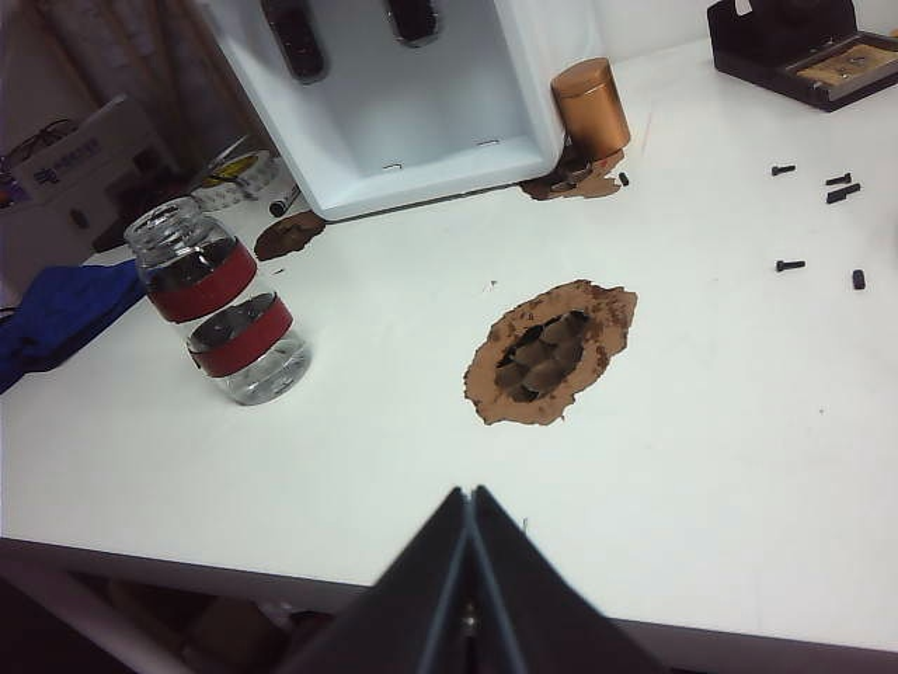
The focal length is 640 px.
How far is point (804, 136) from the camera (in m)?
0.44
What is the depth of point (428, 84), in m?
0.56
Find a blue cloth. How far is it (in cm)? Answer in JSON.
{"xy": [70, 302], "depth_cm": 68.3}
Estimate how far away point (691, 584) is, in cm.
22.6
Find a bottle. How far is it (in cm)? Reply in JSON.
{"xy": [198, 273], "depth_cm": 37.4}
